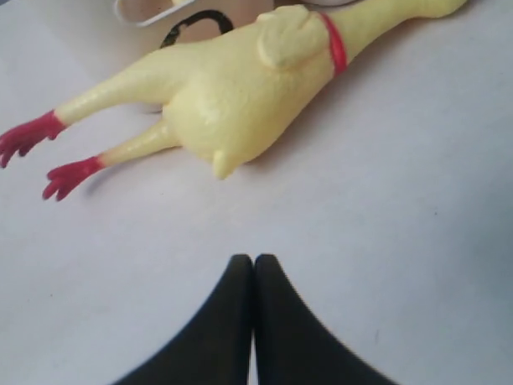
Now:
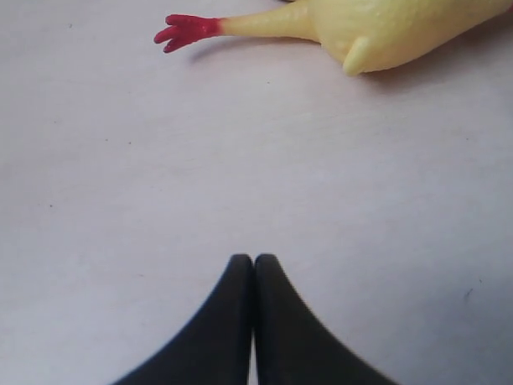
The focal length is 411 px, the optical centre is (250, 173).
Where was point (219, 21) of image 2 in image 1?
[97, 158]
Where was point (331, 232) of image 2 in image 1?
hidden
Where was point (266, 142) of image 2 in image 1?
[174, 253]
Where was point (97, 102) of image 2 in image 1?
[9, 268]
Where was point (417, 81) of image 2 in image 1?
[287, 152]
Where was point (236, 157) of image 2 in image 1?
[152, 278]
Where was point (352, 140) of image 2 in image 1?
[247, 226]
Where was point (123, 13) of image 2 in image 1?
[10, 167]
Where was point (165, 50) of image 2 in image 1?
[57, 199]
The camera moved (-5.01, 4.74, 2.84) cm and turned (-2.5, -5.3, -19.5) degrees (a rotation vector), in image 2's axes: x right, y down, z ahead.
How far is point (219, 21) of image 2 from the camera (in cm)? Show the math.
Match in image 1: (97, 158)
Lens distortion: small
Without the rotation = (97, 158) rotated by (2.5, 5.3, 19.5) degrees = (154, 98)
Disparity in y = 98 - 21 = 77 px
Pixels from centre = 98 - 173 = -75 px
Depth = (focal length * move down - pixels from centre * move ahead) / disparity = (411 * 4.74 - (-75) * 2.84) / 77 = (1948.14 - (-213)) / 77 = 2161.14 / 77 = 28.1 cm
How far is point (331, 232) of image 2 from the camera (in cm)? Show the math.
Match in image 1: hidden, so can't triangulate
Estimated depth ≈ 23.2 cm
